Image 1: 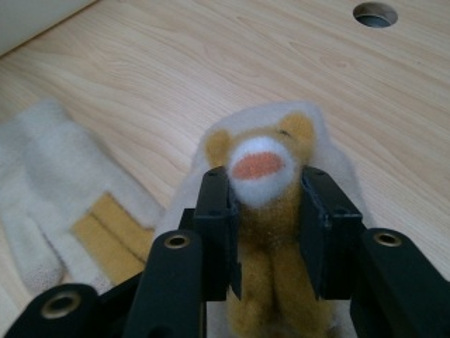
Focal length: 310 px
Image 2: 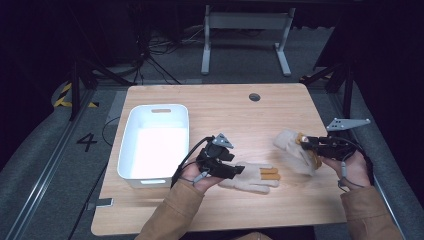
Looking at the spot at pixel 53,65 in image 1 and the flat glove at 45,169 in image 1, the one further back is the spot at pixel 53,65 in image 1.
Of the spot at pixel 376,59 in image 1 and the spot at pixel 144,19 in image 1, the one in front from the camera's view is the spot at pixel 376,59 in image 1.
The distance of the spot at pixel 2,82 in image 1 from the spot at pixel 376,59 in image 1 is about 38.7 centimetres.
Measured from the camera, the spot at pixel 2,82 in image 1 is 32.4 centimetres away.
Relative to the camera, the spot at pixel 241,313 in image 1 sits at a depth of 8.1 centimetres.
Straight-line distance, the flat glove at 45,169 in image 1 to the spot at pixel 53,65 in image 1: 14.7 centimetres.
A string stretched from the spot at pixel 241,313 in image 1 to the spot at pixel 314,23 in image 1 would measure 34.3 centimetres.
